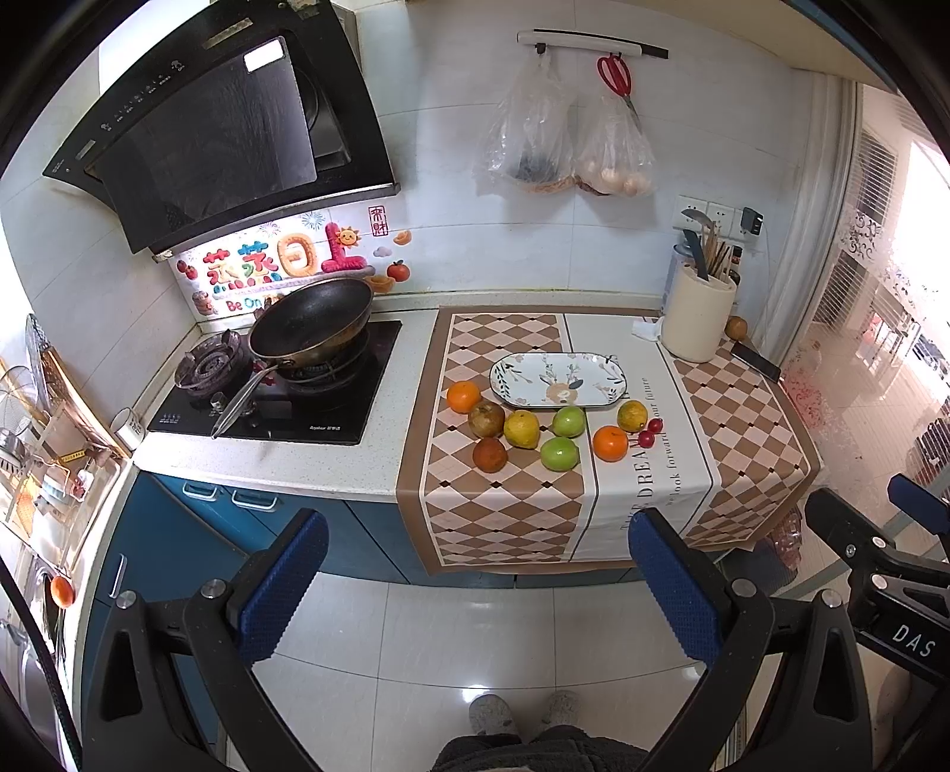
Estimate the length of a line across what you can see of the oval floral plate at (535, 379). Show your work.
True size: about 28.4 cm
Edges: (489, 379), (625, 379)
Apparent size = 625 - 489 = 136 px
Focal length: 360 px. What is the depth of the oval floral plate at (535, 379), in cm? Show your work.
Distance from the camera = focal length * true size / apparent size = 360 * 28.4 / 136 = 75.2 cm
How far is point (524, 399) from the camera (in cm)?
70.7
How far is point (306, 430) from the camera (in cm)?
68.8
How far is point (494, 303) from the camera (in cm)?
95.8
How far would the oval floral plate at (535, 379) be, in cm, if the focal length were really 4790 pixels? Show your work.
Distance from the camera = focal length * true size / apparent size = 4790 * 28.4 / 136 = 1000.3 cm
